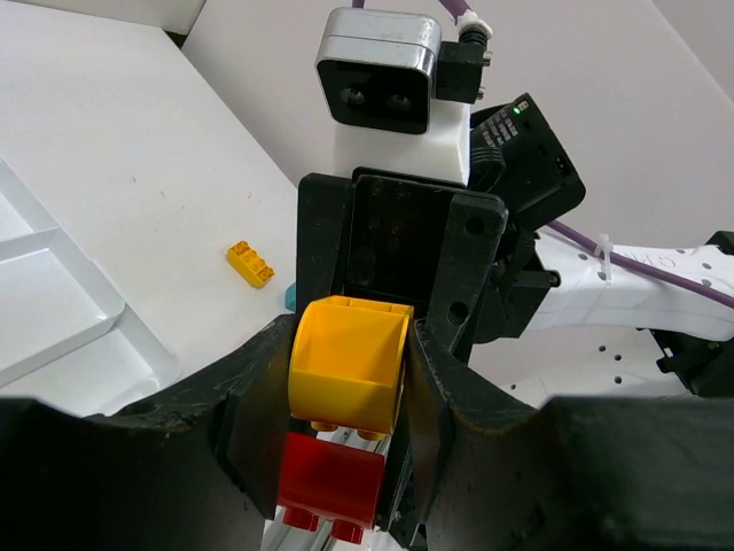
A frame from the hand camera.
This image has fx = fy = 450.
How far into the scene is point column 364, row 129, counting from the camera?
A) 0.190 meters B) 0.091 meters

A)

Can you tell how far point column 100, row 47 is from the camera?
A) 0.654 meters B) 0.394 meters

A)

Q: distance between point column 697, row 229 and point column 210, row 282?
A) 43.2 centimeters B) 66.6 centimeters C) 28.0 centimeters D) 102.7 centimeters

B)

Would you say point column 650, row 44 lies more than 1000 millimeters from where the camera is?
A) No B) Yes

A)

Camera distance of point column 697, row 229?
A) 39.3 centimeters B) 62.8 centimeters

B)

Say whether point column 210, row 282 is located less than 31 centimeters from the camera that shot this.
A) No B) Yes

A)

